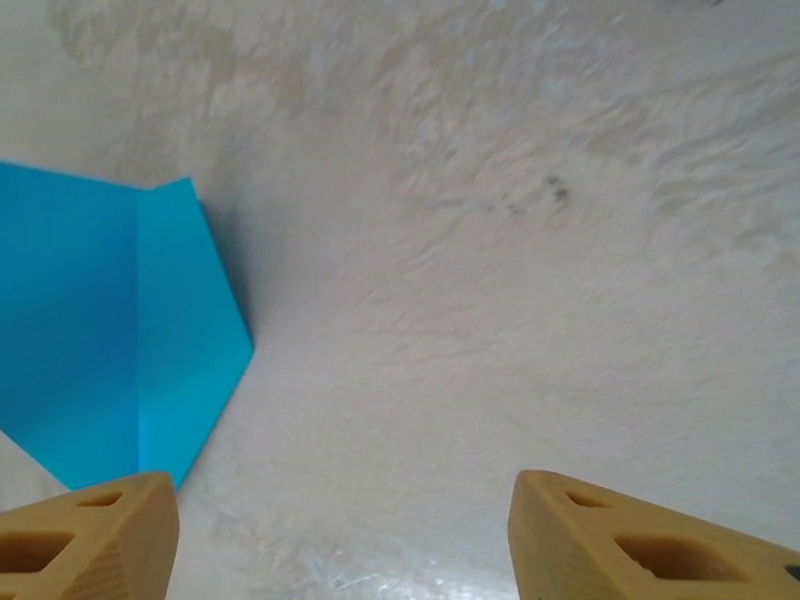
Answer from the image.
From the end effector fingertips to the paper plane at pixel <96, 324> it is 21.4 centimetres.
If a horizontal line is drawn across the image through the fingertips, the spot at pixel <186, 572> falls below it.
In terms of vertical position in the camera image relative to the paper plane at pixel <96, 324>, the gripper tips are further down.
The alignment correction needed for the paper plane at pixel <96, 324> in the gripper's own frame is 11.9 centimetres to the left and 6.4 centimetres down.
